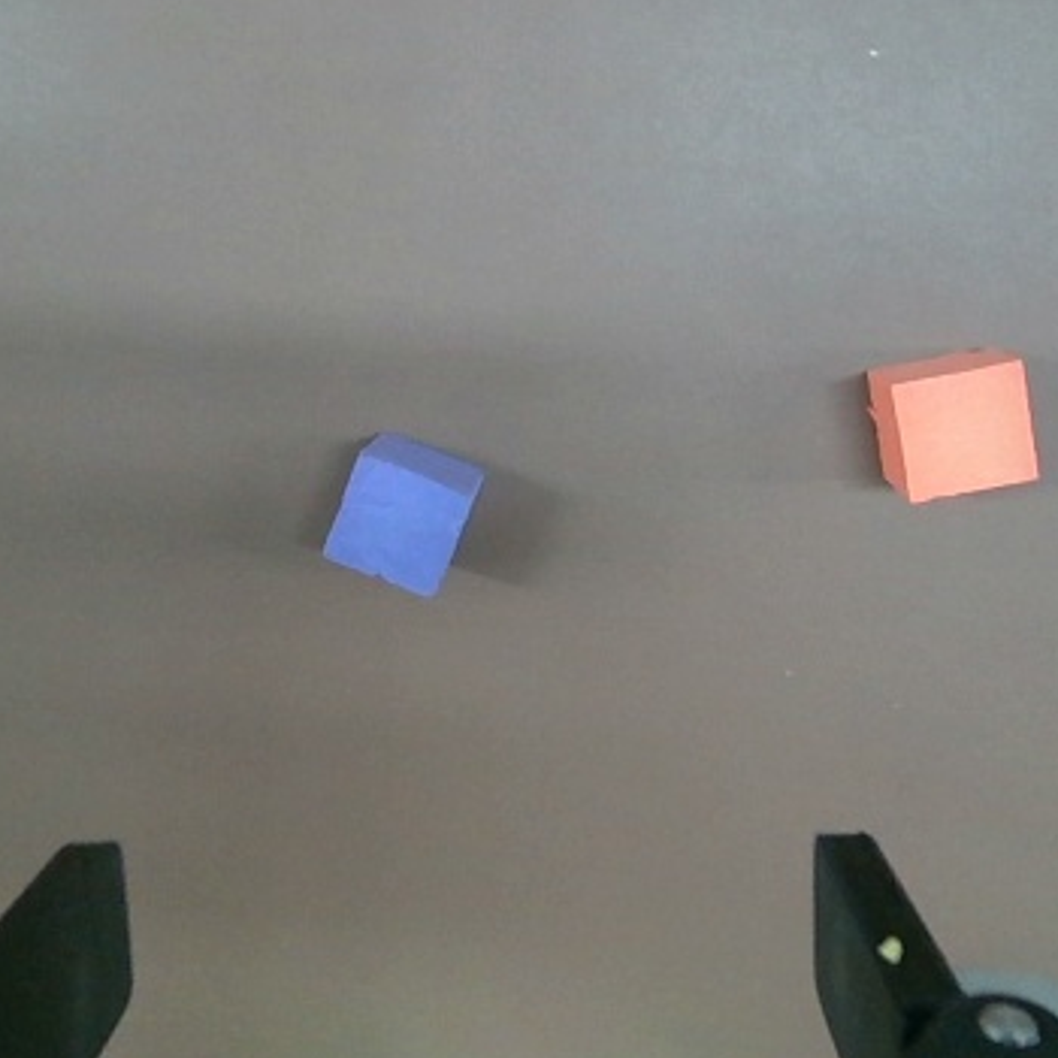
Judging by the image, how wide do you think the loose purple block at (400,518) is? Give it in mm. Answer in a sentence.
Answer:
The estimated width of the loose purple block at (400,518) is 63 mm.
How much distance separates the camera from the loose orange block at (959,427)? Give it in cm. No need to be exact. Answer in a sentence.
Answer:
In this image, the depth of the loose orange block at (959,427) is roughly 55 cm.
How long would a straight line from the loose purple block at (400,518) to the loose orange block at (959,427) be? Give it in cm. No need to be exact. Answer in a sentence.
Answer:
The distance of the loose purple block at (400,518) from the loose orange block at (959,427) is about 27 cm.
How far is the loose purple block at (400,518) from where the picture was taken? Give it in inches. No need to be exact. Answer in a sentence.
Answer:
The loose purple block at (400,518) appears at a camera distance of 23 in.
